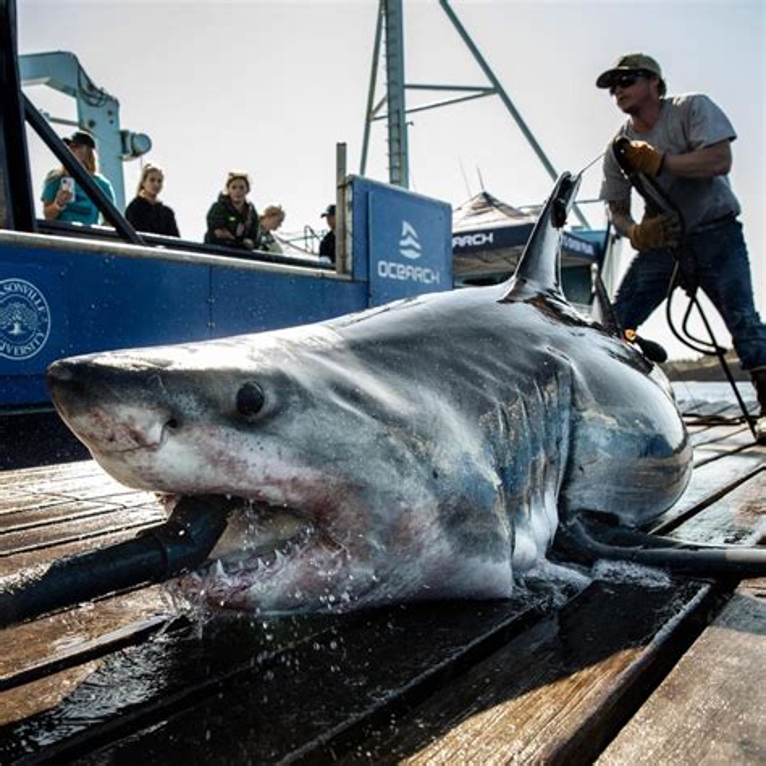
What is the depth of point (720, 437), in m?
4.38
